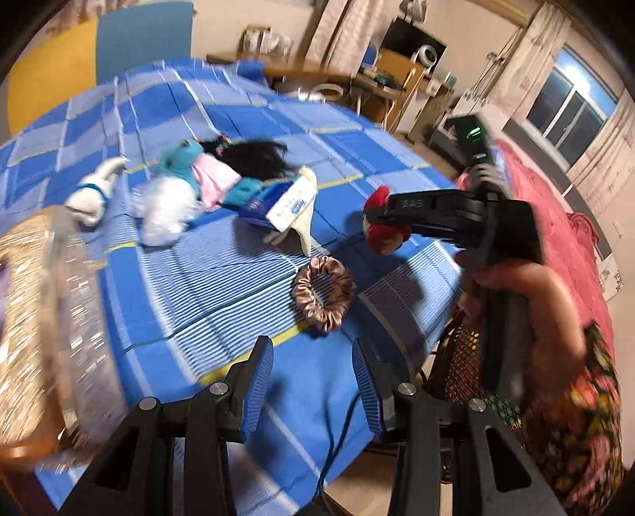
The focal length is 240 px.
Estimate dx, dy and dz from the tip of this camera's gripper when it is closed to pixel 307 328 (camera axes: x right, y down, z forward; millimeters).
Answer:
(-4, 9, 80)

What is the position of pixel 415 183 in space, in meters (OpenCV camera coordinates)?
(0.202, -0.182, 0.422)

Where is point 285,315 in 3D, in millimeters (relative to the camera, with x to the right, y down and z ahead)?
(-23, 33, 211)

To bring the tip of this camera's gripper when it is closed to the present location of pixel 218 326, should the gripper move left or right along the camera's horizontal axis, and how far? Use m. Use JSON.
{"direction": "left", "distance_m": 0.077}

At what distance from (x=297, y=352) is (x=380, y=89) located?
5.514 ft

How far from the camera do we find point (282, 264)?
239 millimetres

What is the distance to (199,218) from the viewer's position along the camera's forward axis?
24.6 centimetres

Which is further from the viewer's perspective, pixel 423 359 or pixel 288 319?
pixel 423 359

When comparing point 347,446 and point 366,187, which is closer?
point 347,446

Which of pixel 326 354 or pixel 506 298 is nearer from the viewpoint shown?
pixel 506 298

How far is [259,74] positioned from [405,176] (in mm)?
667

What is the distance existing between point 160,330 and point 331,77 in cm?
117.9

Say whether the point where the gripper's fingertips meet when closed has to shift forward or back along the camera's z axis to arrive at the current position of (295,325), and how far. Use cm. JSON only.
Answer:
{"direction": "forward", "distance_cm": 7.9}

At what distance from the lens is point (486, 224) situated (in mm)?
122

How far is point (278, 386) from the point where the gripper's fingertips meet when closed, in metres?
0.07

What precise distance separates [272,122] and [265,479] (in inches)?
20.97

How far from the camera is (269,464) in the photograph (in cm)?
14.2

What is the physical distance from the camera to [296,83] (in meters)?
0.80

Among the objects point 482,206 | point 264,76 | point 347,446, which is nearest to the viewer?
point 482,206

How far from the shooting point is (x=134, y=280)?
18.1cm

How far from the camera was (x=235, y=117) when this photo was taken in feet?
1.22

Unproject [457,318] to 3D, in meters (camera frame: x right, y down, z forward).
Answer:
(0.331, 0.092, 0.479)

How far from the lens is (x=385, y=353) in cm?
21.9

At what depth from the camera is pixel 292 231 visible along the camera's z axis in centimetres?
26.5

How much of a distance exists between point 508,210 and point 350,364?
0.570ft

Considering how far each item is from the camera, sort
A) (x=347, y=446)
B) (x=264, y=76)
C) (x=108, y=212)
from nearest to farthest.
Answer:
(x=347, y=446), (x=108, y=212), (x=264, y=76)

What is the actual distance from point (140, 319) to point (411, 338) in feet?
0.84
